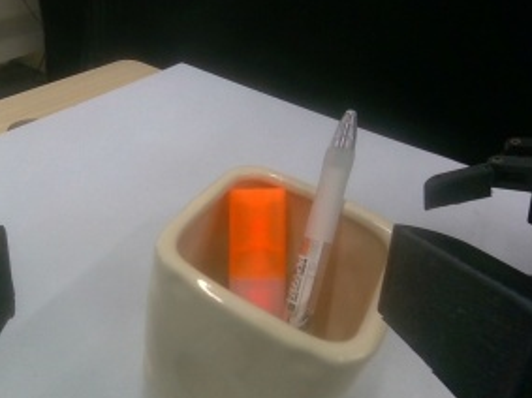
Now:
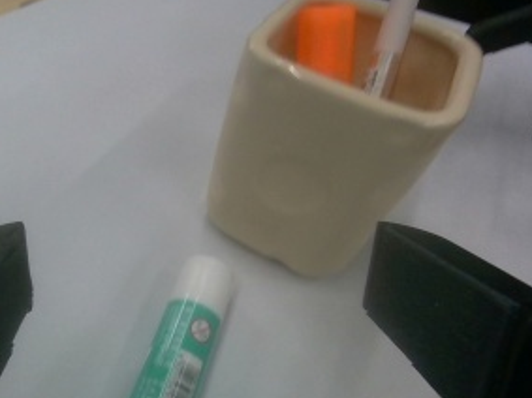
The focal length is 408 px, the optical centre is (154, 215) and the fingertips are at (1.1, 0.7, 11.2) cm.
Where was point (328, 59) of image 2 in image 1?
[258, 243]
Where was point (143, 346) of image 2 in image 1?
out of view
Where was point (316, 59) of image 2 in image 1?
[247, 245]
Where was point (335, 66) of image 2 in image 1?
[267, 248]
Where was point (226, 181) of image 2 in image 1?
[154, 361]
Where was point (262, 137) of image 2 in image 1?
[177, 336]
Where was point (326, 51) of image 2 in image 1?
[256, 236]
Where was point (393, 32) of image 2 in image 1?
[322, 223]
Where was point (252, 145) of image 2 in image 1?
[170, 340]
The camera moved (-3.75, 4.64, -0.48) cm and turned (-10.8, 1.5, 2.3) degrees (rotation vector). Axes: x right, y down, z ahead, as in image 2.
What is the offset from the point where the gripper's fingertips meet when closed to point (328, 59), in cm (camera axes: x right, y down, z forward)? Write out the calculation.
Same point in image 1: (258, 243)
Lens distortion: small
Corrected for the turn = (258, 243) rotated by (10.8, -1.5, -2.3) degrees = (247, 162)
Shift in y = 162 - 59 = 103 px
Pixels from centre = 162 - 215 = -53 px
Depth = (focal length * move down - pixels from centre * move ahead) / shift = (408 * 4.64 - (-53) * (-0.48)) / 103 = (1893.12 - 25.44) / 103 = 1867.68 / 103 = 18.1 cm
Right of the camera = (x - centre x) * depth / focal length = (328 - 154) * 18.1 / 408 = 7.7 cm
Down from the camera = (y - centre y) * depth / focal length = (59 - 215) * 18.1 / 408 = -6.9 cm
From the fingertips = (right, down, depth) - fingertips = (7.7, -6.9, 18.1) - (1.1, 0.7, 11.2) = (6.6, -7.6, 6.9) cm
Between the fingers? no
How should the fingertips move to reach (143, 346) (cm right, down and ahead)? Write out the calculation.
Same point in image 1: out of view, so can't triangulate
Depth by eye: about 18.6 cm
Right of the camera = (x - centre x) * depth / focal length = (143 - 154) * 18.6 / 408 = -0.5 cm
Down from the camera = (y - centre y) * depth / focal length = (346 - 215) * 18.6 / 408 = 6.0 cm
From the fingertips = (right, down, depth) - fingertips = (-0.5, 6.0, 18.6) - (1.1, 0.7, 11.2) = (-1.6, 5.3, 7.4) cm
Between the fingers? no
